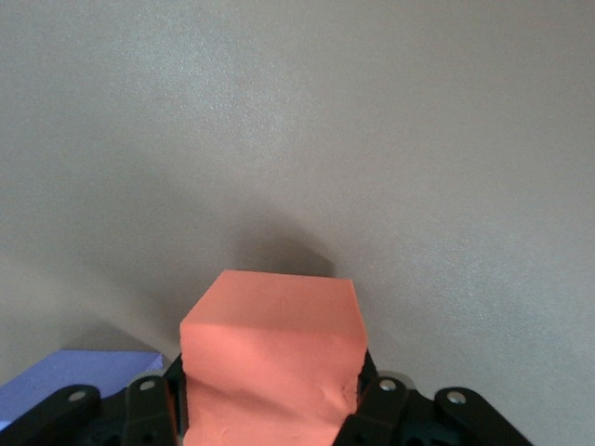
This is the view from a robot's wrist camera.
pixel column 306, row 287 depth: 5.9 in
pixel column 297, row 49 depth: 6.8 in
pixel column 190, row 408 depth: 4.8 in
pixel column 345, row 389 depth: 4.6 in
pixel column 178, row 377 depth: 4.8 in
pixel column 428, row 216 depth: 7.2 in
